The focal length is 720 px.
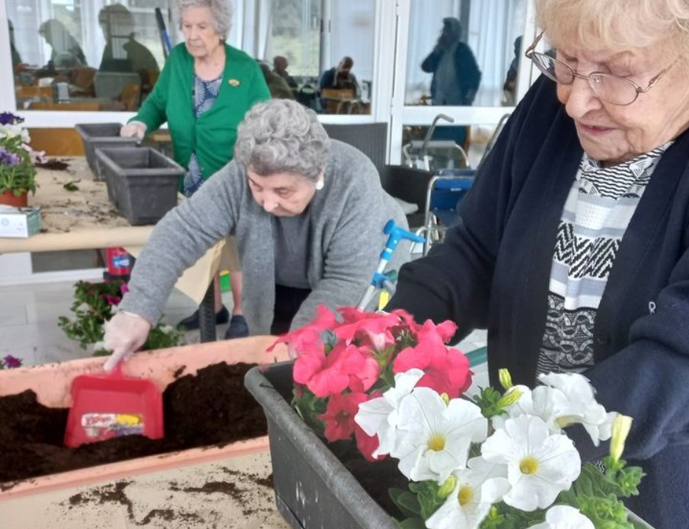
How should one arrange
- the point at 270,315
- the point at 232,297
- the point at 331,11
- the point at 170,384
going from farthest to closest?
the point at 331,11 → the point at 232,297 → the point at 270,315 → the point at 170,384

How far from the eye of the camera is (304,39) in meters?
4.79

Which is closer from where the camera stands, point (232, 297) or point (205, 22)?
point (205, 22)

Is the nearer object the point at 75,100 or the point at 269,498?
the point at 269,498

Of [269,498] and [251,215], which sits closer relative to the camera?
[269,498]

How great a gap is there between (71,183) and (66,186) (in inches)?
2.2

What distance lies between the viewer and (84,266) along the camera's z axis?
4501mm

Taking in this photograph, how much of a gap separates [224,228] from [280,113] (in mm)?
354

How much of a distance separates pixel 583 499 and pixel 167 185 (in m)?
1.94

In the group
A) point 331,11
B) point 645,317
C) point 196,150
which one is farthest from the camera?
point 331,11

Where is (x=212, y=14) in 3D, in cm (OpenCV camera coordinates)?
(-54, -102, 298)

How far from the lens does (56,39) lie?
13.9 ft

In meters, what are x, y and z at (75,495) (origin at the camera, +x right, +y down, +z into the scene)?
(-0.40, 0.34, 1.06)

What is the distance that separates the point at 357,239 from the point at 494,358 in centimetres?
78

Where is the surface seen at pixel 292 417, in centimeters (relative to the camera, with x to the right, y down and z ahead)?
(-6, 17, 81)

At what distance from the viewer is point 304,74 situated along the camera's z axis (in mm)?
4854

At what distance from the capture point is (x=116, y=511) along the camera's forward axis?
3.36 feet

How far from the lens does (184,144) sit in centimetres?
321

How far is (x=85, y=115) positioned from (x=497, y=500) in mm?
4232

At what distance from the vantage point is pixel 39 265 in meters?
4.42

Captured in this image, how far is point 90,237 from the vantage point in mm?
2235

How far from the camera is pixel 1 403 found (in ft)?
4.77

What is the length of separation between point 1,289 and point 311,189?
3055 millimetres
